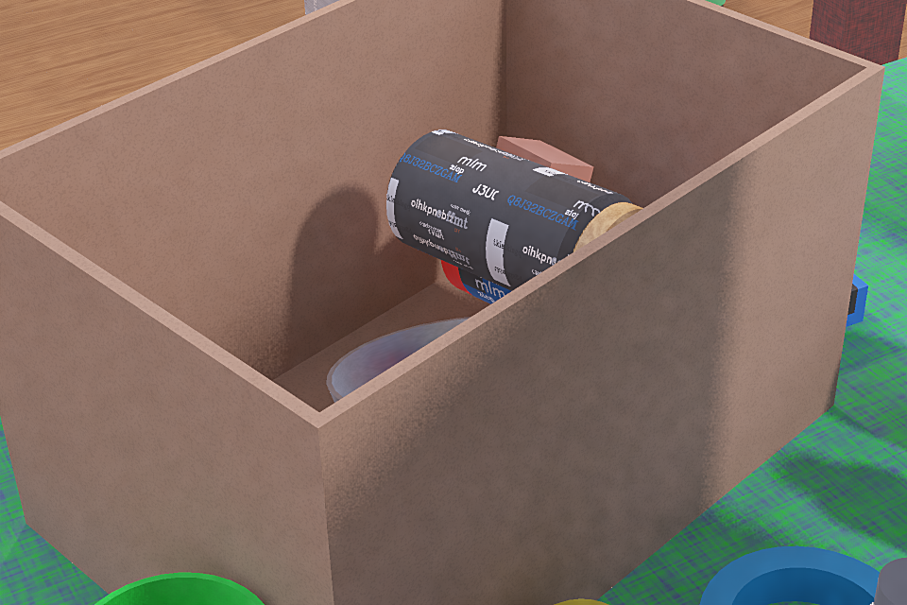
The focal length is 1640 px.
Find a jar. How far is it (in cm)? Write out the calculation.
Location: (494, 208)
Edge pixels: (485, 278), (528, 160)
Size in the image = √((528 - 485)² + (278 - 160)²) = 126 px
True size ≈ 6.5 cm
Distance from the camera = focal length × true size / size in the image = 1640 × 6.5 / 126 = 84.6 cm
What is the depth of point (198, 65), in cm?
83.6
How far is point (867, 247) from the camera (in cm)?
107.9
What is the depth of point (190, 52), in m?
2.69
